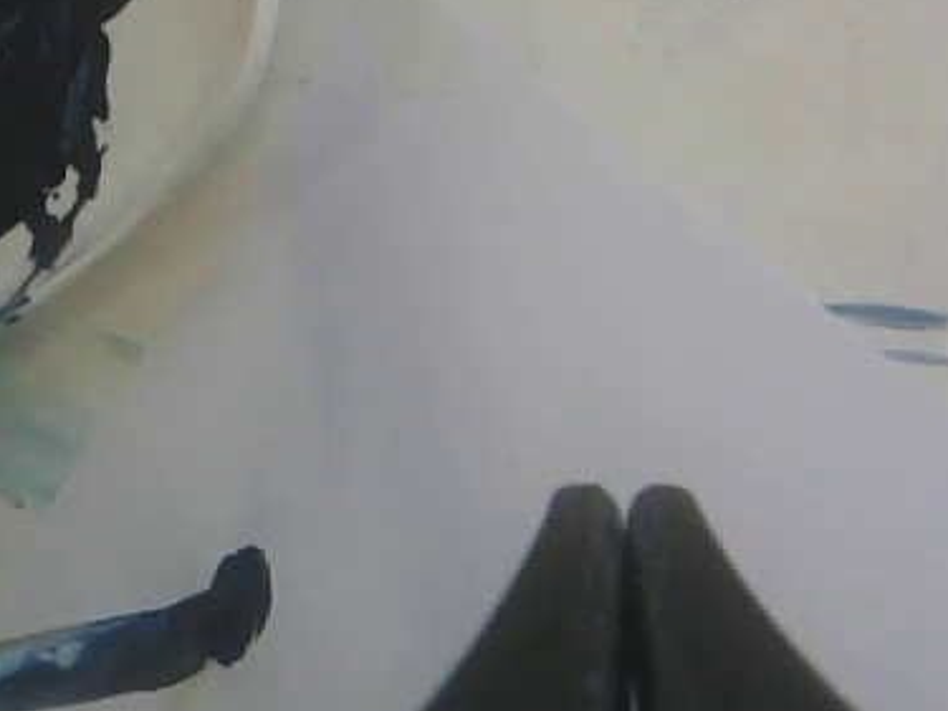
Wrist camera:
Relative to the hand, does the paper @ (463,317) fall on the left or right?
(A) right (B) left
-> (B) left
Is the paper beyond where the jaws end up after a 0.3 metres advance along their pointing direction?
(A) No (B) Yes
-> (A) No
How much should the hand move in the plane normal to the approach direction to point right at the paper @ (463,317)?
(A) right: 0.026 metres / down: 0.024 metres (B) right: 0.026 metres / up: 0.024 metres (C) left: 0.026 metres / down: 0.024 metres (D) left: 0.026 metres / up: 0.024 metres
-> (C) left: 0.026 metres / down: 0.024 metres
